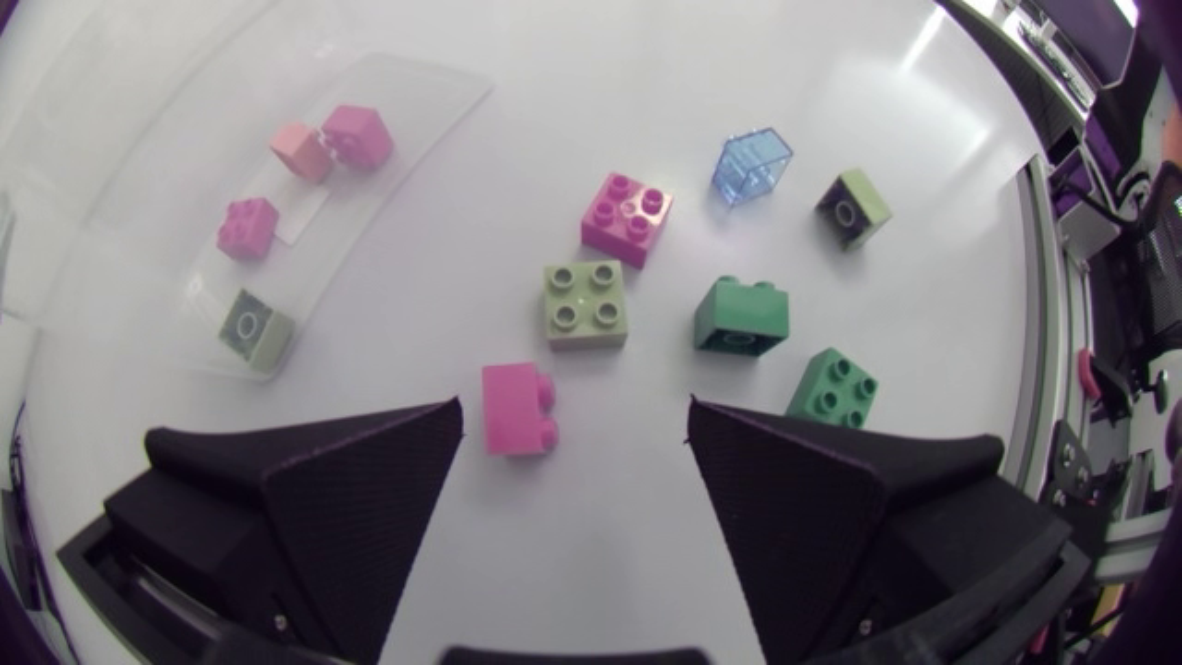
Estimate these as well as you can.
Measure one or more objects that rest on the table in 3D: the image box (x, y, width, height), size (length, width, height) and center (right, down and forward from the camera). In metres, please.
1. dark green toy brick: [694, 275, 95, 82], [0.033, 0.022, 0.032], [0.060, -0.004, 0.166] m
2. clear blue toy brick: [713, 127, 79, 78], [0.035, 0.022, 0.031], [0.081, -0.080, 0.189] m

